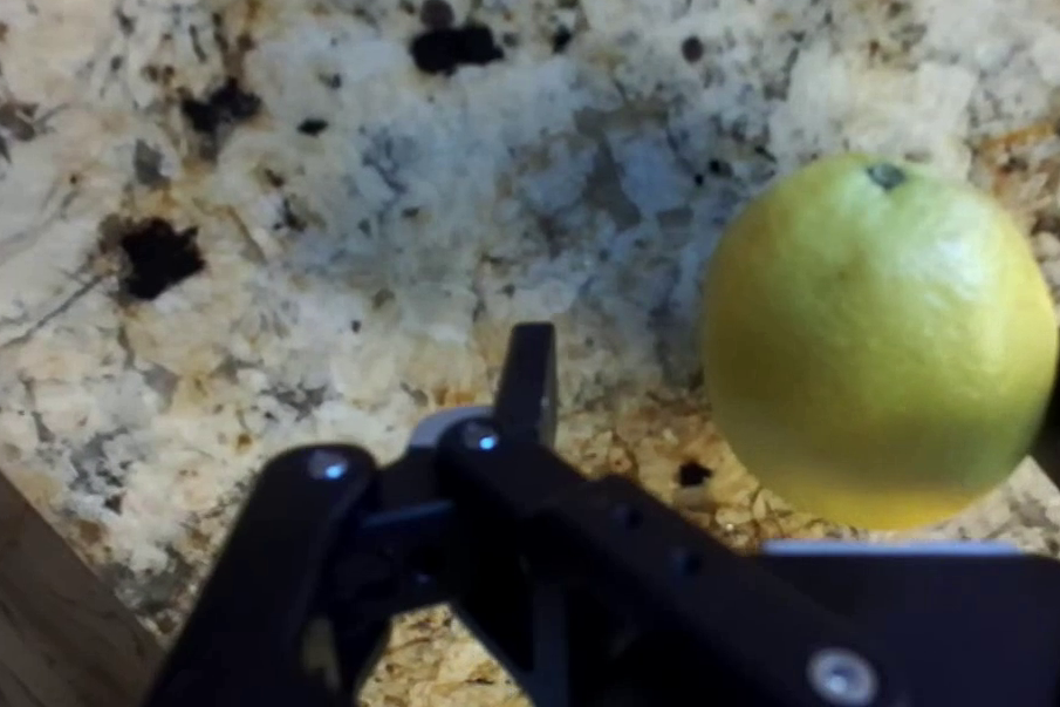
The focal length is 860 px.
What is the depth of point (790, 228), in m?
0.132
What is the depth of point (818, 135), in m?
0.168
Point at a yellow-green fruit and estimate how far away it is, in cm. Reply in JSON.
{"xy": [882, 335], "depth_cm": 12.2}
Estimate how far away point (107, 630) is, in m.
1.337
